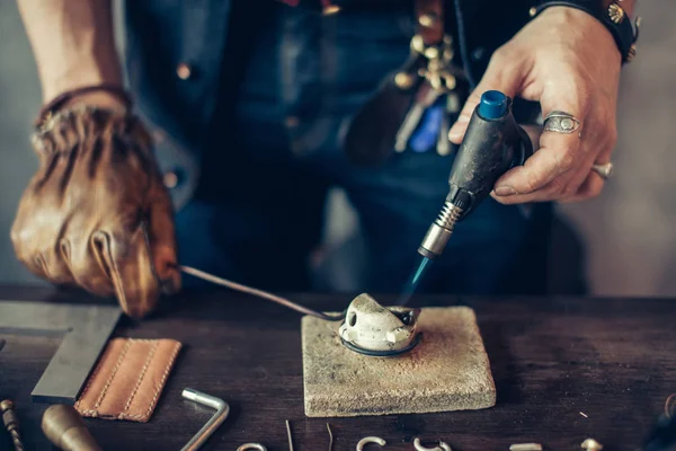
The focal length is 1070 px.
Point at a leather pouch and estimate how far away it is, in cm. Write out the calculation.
Location: (129, 379)
Opposite edges: (87, 416), (172, 339)
Span in the image = sqrt((172 - 87)^2 + (416 - 339)^2) = 115 px
Physical span ≈ 7.7 cm
Depth = focal length * physical span / span in the image = 1070 * 7.7 / 115 = 71.6 cm
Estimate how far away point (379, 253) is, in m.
0.981
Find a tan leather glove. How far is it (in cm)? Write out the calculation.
Location: (99, 209)
Opposite edges: (68, 109), (131, 315)
Span in the image = sqrt((131 - 68)^2 + (315 - 109)^2) = 215 px
Physical span ≈ 15.2 cm
Depth = focal length * physical span / span in the image = 1070 * 15.2 / 215 = 75.6 cm
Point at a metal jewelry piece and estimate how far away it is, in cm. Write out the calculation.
Location: (379, 328)
Opposite edges: (343, 324), (419, 333)
Span in the image = sqrt((419 - 343)^2 + (333 - 324)^2) = 77 px
Physical span ≈ 5.1 cm
Depth = focal length * physical span / span in the image = 1070 * 5.1 / 77 = 70.9 cm
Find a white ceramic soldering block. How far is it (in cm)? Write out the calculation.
Location: (403, 374)
Opposite edges: (304, 377), (489, 363)
Span in the image = sqrt((489 - 304)^2 + (377 - 363)^2) = 186 px
Physical span ≈ 12.0 cm
Depth = focal length * physical span / span in the image = 1070 * 12.0 / 186 = 69.0 cm
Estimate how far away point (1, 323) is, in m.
0.771
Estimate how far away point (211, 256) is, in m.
0.954
